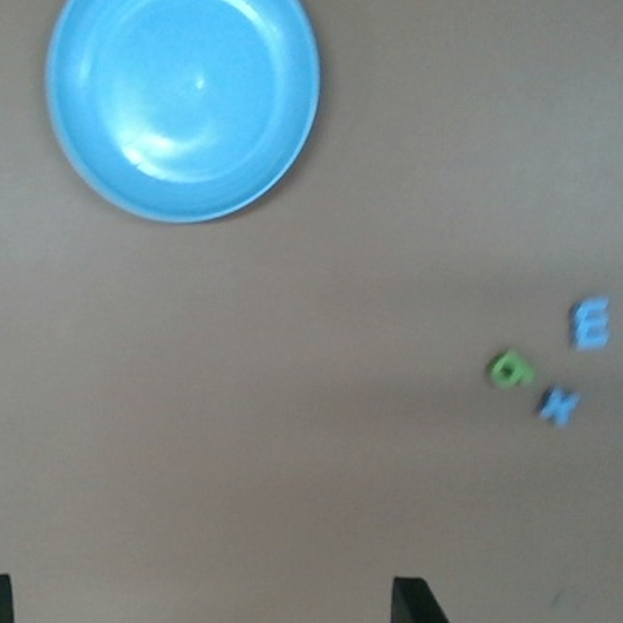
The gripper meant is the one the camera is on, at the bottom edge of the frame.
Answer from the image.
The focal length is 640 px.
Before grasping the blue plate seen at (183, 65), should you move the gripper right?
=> No
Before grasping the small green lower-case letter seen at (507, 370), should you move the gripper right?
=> Yes
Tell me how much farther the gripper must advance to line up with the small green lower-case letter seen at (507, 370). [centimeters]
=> 37.1
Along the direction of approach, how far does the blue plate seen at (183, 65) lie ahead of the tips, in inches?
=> 13.6
